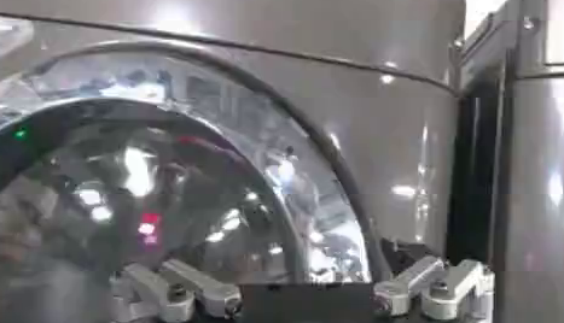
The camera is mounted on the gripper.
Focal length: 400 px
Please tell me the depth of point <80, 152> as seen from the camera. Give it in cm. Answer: Maybe 49.5 centimetres.
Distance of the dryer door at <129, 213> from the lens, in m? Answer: Somewhere near 0.481 metres.
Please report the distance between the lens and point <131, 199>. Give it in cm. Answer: Roughly 48.4 centimetres.
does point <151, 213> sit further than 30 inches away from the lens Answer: No.
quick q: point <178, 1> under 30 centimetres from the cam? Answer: No.
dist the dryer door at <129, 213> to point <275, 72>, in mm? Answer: Close to 252 millimetres.
